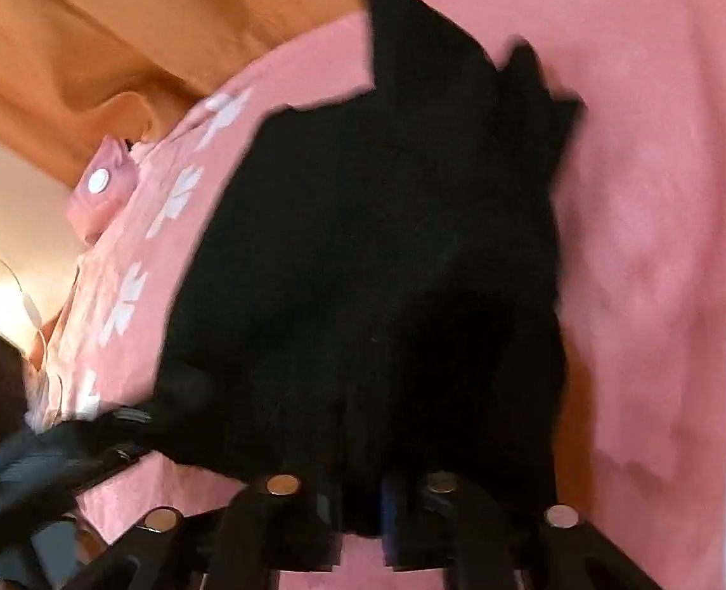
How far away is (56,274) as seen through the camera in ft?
2.135

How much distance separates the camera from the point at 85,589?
0.041 m

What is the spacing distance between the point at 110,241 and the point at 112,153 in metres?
0.177

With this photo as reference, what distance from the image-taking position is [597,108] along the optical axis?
6.64 inches

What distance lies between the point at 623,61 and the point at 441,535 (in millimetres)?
262

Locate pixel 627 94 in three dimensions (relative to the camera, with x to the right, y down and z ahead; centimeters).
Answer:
(14.7, -11.4, 16.0)

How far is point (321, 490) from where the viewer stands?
7.9 centimetres

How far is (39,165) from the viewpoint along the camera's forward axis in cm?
61.8

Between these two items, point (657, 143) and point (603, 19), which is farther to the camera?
point (603, 19)

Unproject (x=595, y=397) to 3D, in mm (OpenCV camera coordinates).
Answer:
(87, 37, 124)

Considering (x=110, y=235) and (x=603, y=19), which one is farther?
(x=110, y=235)

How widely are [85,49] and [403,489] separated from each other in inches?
26.31

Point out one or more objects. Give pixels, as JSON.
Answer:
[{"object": "garment", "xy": [388, 266]}, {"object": "pink blanket", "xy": [706, 203]}]

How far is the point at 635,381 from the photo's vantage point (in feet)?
0.383

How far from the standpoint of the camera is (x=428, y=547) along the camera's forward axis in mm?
64

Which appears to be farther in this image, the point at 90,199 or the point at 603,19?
the point at 90,199

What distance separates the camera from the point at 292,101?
0.392 m

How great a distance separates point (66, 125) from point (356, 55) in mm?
580
